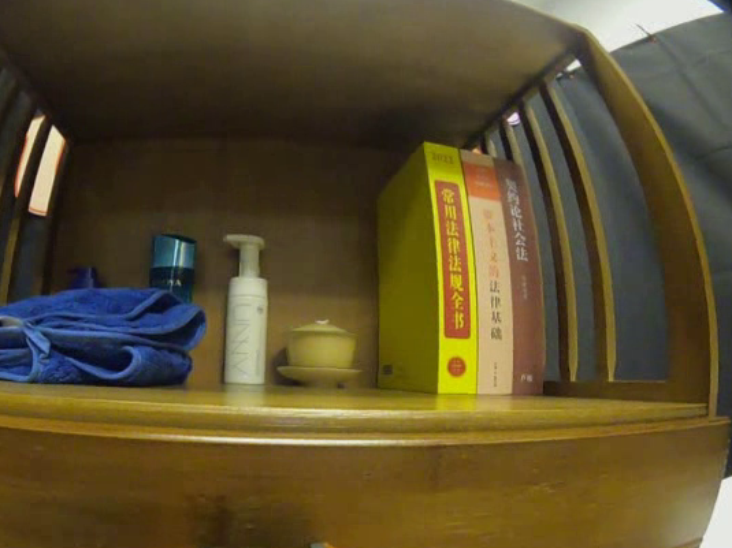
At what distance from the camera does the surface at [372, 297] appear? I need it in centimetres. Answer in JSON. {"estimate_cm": 62.6}
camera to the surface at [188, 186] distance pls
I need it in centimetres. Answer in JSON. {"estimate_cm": 58.9}
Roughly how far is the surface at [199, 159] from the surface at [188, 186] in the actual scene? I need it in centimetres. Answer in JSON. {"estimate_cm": 5.2}
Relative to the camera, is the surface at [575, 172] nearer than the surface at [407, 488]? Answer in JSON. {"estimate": false}
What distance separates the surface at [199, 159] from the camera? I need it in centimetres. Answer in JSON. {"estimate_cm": 59.9}
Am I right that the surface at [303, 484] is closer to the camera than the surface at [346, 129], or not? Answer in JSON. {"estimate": true}
